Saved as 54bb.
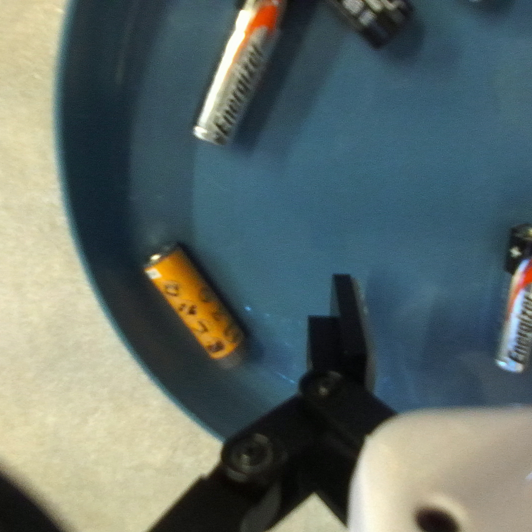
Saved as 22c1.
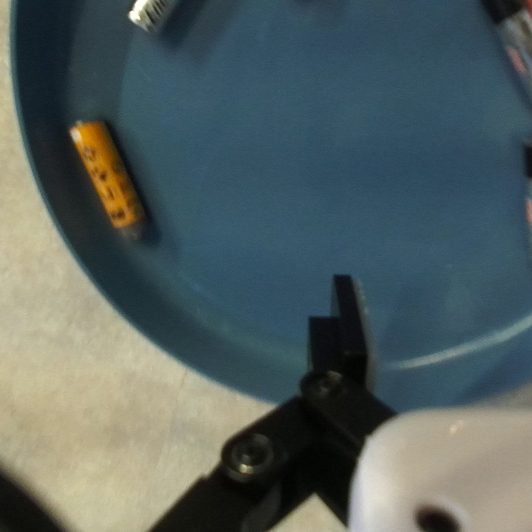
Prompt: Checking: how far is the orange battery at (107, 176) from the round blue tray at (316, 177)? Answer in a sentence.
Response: The distance from the orange battery at (107, 176) to the round blue tray at (316, 177) is 3.3 in.

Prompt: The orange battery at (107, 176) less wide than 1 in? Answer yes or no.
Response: yes

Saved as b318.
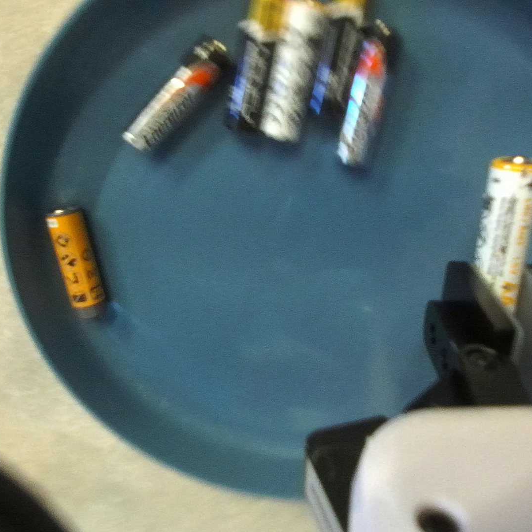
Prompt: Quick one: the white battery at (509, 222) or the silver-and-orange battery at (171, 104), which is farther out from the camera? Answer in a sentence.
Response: In terms of distance to the camera, between the silver-and-orange battery at (171, 104) and the white battery at (509, 222) the larger belongs to the silver-and-orange battery.

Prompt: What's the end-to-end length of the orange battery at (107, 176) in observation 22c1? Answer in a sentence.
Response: In real life, the orange battery at (107, 176) in observation 22c1 is about 2.0 in long.

